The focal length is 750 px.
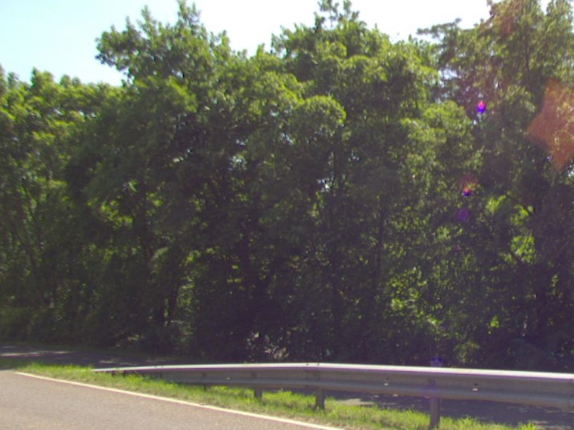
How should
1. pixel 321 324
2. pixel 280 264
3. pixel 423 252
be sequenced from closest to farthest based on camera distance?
pixel 423 252 → pixel 321 324 → pixel 280 264

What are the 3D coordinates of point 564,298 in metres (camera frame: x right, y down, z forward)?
(5.49, 1.59, 14.28)

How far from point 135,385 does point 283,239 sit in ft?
29.2

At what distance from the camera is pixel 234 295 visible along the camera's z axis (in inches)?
820

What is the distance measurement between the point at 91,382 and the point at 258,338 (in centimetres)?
884

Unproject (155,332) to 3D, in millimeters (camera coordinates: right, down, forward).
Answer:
(-4057, 3659, 25134)

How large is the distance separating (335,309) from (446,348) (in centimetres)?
397

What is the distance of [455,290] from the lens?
14851 millimetres

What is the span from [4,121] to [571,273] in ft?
81.0

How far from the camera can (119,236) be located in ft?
81.7

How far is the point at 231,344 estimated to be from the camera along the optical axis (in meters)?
21.0

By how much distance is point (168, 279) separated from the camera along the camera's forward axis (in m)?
24.6

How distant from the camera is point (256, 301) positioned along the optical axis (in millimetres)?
20582

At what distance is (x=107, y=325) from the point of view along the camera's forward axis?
27.7 m

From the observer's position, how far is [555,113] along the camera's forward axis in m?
13.2

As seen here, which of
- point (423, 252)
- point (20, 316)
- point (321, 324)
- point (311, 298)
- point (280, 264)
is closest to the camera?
point (423, 252)

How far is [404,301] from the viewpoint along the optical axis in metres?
19.4

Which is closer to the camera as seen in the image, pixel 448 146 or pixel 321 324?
pixel 448 146

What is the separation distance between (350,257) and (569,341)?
5896mm

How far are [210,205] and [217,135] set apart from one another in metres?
1.82

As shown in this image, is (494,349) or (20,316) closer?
(494,349)

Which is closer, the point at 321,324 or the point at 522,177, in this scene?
the point at 522,177

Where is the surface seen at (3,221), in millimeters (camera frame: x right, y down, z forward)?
(-13759, 446, 41408)
